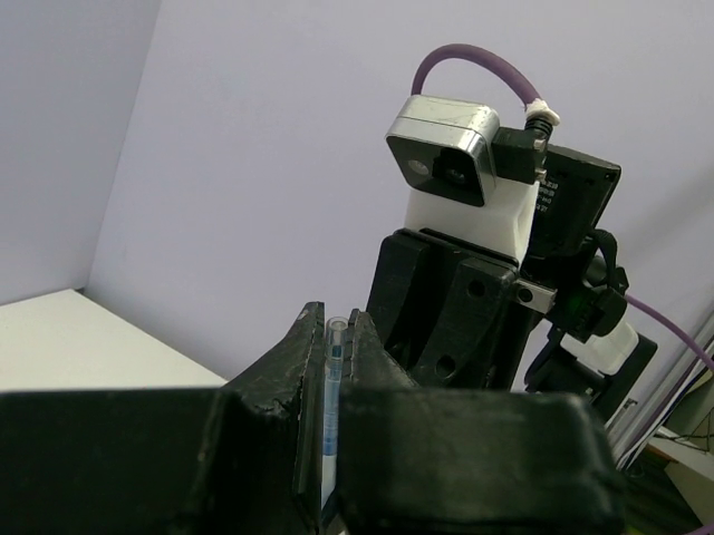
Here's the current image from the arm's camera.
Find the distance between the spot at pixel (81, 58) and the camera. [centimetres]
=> 66.3 centimetres.
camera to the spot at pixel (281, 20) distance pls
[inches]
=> 27.3 inches.
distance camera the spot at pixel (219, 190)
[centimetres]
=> 79.0 centimetres.
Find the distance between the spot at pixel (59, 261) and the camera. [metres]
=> 0.826 metres.
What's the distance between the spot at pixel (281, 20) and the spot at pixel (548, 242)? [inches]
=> 25.2 inches.
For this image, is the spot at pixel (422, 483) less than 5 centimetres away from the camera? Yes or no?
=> Yes.
